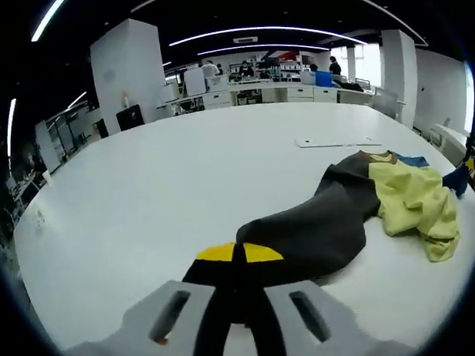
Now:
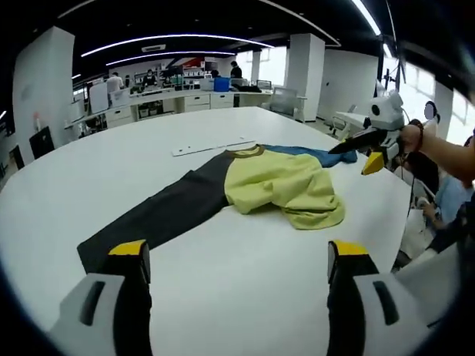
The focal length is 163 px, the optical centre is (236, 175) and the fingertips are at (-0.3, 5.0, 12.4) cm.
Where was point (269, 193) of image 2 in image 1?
[418, 213]
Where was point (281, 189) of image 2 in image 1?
[429, 211]
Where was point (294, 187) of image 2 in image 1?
[436, 209]
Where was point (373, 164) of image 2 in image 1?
out of view
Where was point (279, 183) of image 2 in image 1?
[426, 202]
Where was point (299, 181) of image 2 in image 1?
[440, 202]
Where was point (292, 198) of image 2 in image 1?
[434, 223]
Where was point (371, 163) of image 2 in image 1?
out of view
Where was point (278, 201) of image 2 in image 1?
[424, 226]
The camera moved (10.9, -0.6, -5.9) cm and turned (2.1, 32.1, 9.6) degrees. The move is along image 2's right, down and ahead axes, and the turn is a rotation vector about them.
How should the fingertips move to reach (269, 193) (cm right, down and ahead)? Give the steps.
Same point in image 1: (418, 213)
Lens distortion: too large to triangulate
Depth ~ 29.2 cm
Right of the camera = (x - centre x) * depth / focal length = (269 - 236) * 29.2 / 163 = 5.9 cm
Down from the camera = (y - centre y) * depth / focal length = (193 - 175) * 29.2 / 163 = 3.2 cm
From the fingertips = (right, down, depth) - fingertips = (5.9, 3.2, 29.2) - (-0.3, 5.0, 12.4) = (6.2, -1.8, 16.8) cm
Between the fingers? no
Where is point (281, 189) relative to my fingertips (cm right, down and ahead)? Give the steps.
Same point in image 1: (429, 211)
Lens distortion: too large to triangulate
Depth ~ 28.1 cm
Right of the camera ~ 7.9 cm
Down from the camera ~ 2.6 cm
From the fingertips = (right, down, depth) - fingertips = (7.9, 2.6, 28.1) - (-0.3, 5.0, 12.4) = (8.2, -2.4, 15.7) cm
Between the fingers? no
